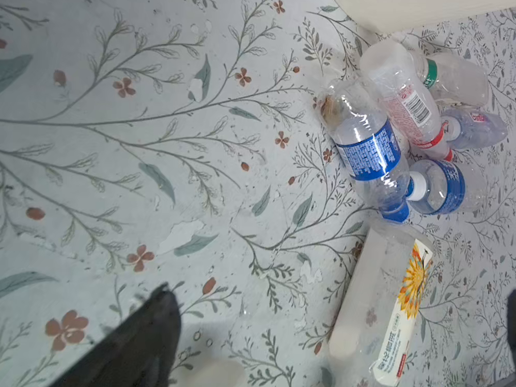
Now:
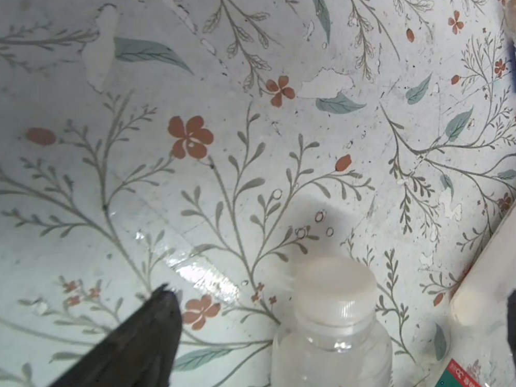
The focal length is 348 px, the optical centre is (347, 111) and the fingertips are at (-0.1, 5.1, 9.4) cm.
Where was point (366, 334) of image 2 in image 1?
out of view
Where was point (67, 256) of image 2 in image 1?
out of view
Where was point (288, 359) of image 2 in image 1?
out of view
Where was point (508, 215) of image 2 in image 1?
[360, 258]
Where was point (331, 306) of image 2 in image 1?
out of view
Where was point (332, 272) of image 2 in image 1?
[209, 380]
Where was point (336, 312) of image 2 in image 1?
out of view
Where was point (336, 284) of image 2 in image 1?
out of view
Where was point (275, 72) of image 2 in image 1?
[132, 246]
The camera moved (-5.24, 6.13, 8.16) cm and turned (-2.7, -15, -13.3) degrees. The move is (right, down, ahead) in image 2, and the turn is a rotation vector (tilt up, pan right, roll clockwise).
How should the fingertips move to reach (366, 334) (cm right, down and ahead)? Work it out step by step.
Same point in image 1: out of view, so can't triangulate
Depth ≈ 15.8 cm
Right of the camera ≈ 0.9 cm
Down from the camera ≈ 9.5 cm
From the fingertips = (right, down, depth) - fingertips = (0.9, 9.5, 15.8) - (-0.1, 5.1, 9.4) = (1.0, 4.4, 6.4) cm
Between the fingers? no
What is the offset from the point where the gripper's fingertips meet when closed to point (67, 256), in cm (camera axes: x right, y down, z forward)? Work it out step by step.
Same point in image 1: out of view, so can't triangulate
Depth ≈ 13.5 cm
Right of the camera ≈ -10.9 cm
Down from the camera ≈ 5.3 cm
From the fingertips = (right, down, depth) - fingertips = (-10.9, 5.3, 13.5) - (-0.1, 5.1, 9.4) = (-10.8, 0.2, 4.1) cm
Between the fingers? no
